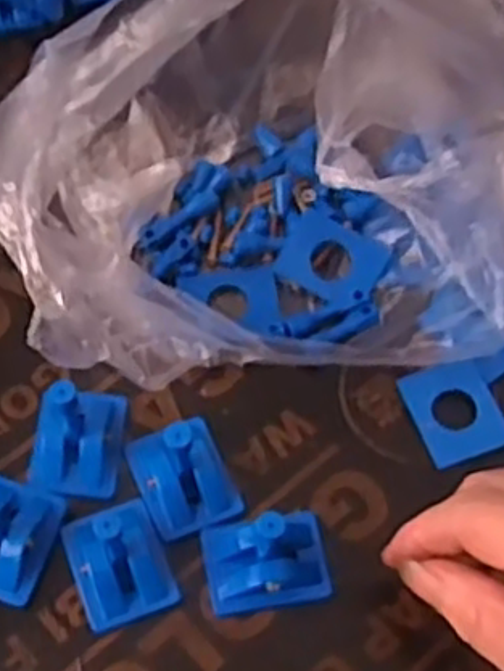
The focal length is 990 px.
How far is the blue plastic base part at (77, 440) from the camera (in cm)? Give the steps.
Opposite edges: (86, 391), (67, 497)
Actual size ≈ 4.0 cm
Size in pixels = √((86 - 67)² + (497 - 391)²) = 108 px
Distance = focal length × actual size / size in pixels = 990 × 4.0 / 108 = 36.7 cm
